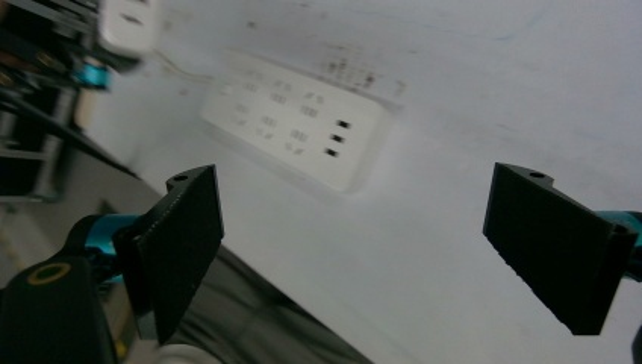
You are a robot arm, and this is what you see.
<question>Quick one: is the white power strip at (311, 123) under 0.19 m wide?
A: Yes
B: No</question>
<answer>A: Yes</answer>
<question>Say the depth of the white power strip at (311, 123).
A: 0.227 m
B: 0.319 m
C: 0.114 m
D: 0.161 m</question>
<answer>B: 0.319 m</answer>
